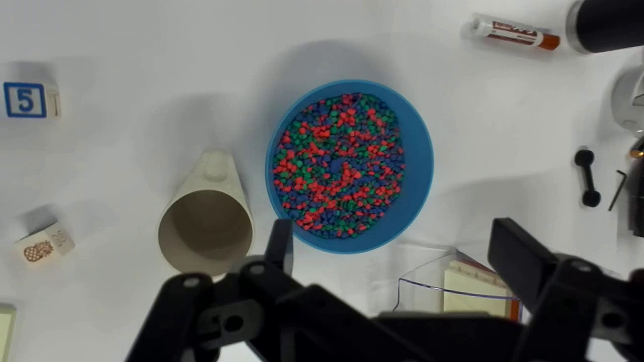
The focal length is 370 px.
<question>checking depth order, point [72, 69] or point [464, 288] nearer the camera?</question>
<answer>Point [72, 69]</answer>
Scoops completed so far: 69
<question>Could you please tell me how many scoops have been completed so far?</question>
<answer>69 scoops</answer>
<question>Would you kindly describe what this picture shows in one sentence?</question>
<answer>A robot gripper is above a white surface holding a bowl of small colourful pieces, a cream mug, toy blocks, a marker and several other objects.</answer>
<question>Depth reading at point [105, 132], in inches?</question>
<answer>14.2 in</answer>
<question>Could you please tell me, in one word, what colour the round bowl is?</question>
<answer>Blue</answer>
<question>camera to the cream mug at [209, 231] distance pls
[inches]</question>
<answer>15.8 in</answer>
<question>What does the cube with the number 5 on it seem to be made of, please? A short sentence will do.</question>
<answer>It seems to be made of wood.</answer>
